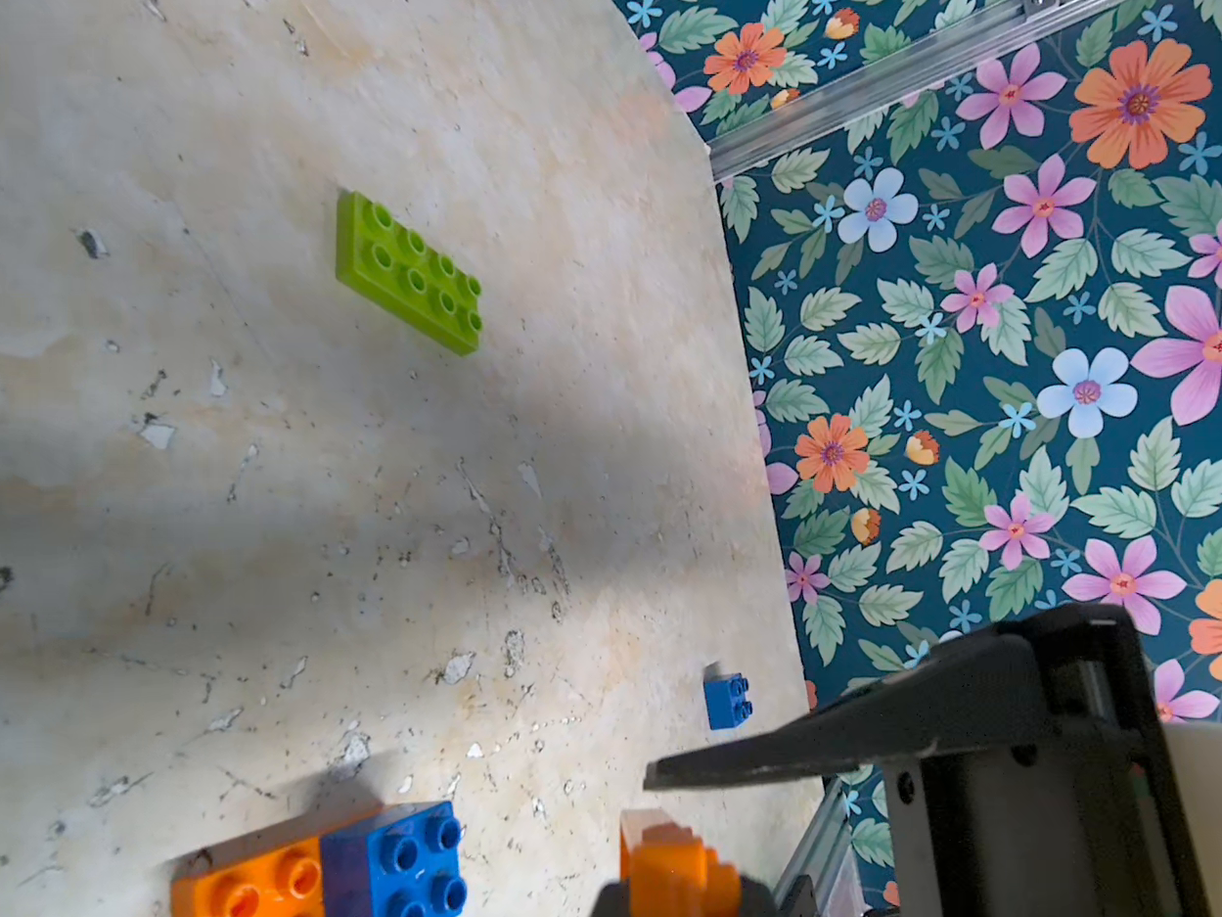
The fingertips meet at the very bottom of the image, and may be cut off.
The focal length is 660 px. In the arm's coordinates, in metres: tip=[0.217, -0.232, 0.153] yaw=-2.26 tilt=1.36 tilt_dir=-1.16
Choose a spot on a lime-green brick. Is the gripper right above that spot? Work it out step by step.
Lime-green brick: at (408, 272)
Going straight down, the gripper lands at: (692, 913)
Offset right in the image ≈ -0.003 m
Offset up in the image ≈ 0.208 m
Image right, in the arm's axes = (cos(yaw), sin(yaw)) = (cos(-2.26), sin(-2.26)) = (-0.636, -0.772)
Image up, in the arm's axes = (-sin(yaw), cos(yaw)) = (0.772, -0.636)
Move = offset right × image right + offset up × image up = -0.003 × (-0.636, -0.772) + 0.208 × (0.772, -0.636) = (0.162, -0.130) m
Target = tip + move = (0.217, -0.232) + (0.162, -0.130) = (0.379, -0.362) m
Length of the move = √(0.162² + (-0.130)²) = 0.208 m
Lined up (within 0.02 m)? 0.208 ≥ 0.02, so no
